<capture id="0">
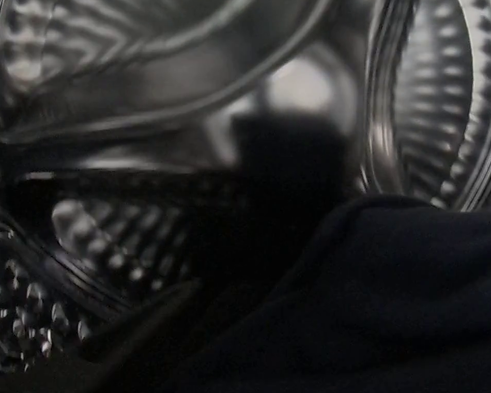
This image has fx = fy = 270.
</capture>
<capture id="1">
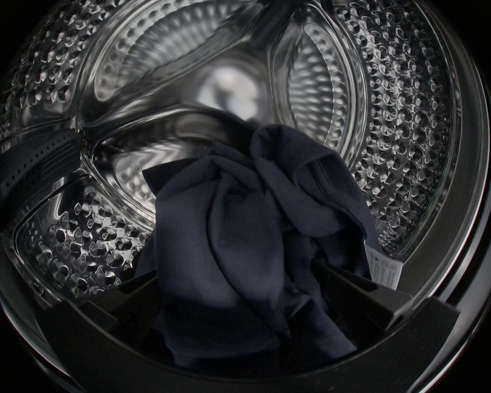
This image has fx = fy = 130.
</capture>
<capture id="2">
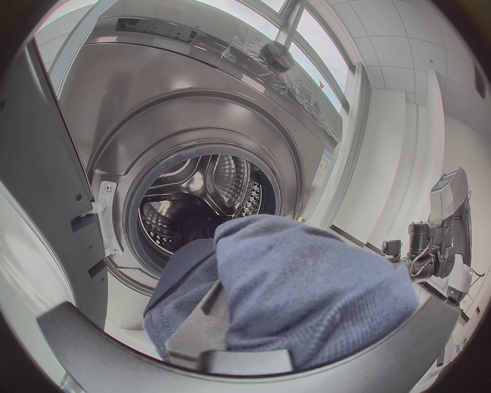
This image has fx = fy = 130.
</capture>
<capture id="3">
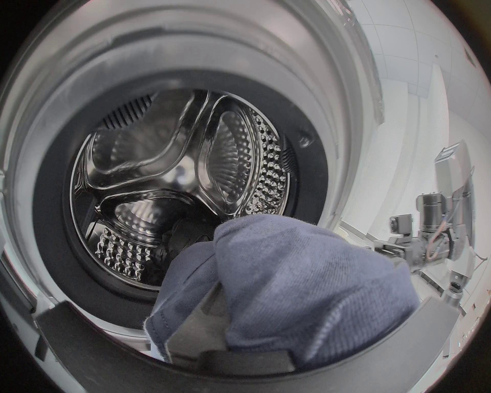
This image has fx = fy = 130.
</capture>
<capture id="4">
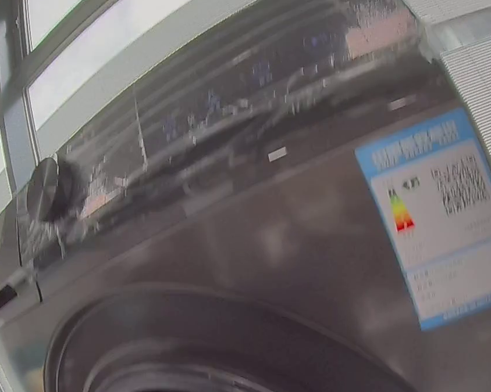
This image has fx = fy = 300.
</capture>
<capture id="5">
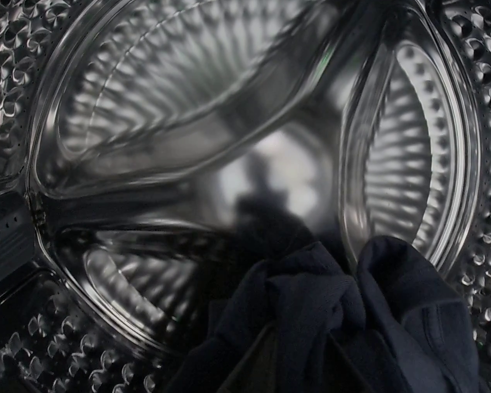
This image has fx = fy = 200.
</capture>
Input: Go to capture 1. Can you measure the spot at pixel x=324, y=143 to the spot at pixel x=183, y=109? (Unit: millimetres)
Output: 237 millimetres
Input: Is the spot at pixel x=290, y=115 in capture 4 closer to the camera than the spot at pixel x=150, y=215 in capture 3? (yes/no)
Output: yes
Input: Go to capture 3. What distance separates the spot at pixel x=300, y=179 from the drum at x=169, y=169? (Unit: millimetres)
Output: 281 millimetres
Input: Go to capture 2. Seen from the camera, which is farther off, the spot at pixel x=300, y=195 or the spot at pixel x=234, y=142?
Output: the spot at pixel x=300, y=195
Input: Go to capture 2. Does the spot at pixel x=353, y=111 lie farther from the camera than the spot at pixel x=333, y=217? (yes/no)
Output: no
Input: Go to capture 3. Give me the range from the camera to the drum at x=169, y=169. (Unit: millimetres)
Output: 286 millimetres
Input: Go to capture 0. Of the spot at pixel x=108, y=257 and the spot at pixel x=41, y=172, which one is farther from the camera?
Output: the spot at pixel x=108, y=257
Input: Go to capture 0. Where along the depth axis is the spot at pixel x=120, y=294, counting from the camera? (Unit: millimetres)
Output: 266 millimetres
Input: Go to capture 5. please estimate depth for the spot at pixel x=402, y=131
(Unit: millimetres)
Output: 154 millimetres
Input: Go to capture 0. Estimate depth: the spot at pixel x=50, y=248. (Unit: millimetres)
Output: 230 millimetres
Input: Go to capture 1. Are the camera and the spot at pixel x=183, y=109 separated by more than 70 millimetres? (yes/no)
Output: yes
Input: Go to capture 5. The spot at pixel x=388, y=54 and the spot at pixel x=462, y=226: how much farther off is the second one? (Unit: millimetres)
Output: 23 millimetres
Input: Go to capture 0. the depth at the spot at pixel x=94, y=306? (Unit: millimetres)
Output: 253 millimetres
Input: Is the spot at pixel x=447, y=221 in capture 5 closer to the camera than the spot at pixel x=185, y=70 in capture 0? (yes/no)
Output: no
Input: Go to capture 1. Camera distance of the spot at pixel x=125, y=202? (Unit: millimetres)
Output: 189 millimetres
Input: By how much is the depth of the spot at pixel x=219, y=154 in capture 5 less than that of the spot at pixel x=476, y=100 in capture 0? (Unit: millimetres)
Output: 52 millimetres
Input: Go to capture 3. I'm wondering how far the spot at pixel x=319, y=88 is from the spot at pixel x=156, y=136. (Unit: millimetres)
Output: 305 millimetres
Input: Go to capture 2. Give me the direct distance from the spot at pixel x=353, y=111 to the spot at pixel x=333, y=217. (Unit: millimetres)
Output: 1701 millimetres
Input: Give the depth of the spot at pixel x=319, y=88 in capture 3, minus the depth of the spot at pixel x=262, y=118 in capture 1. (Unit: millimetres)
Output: -78 millimetres
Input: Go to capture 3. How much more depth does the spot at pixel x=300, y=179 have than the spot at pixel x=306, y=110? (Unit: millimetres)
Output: 102 millimetres
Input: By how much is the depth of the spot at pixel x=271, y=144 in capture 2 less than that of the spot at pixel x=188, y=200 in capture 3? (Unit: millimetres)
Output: 124 millimetres
